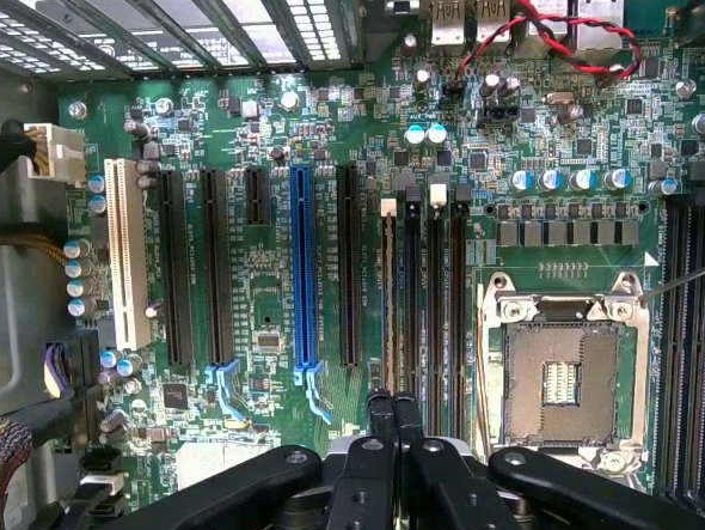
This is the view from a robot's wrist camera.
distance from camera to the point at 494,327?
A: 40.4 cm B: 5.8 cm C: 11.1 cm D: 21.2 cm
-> D: 21.2 cm
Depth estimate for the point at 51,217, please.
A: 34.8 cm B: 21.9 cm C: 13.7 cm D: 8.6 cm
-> B: 21.9 cm
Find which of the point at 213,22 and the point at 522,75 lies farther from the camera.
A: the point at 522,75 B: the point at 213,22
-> A: the point at 522,75
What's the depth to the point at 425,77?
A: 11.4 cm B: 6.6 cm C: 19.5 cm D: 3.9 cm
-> C: 19.5 cm
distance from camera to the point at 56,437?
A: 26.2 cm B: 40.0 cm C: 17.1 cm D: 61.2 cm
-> C: 17.1 cm
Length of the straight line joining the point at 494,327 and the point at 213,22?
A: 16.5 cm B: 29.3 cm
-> A: 16.5 cm
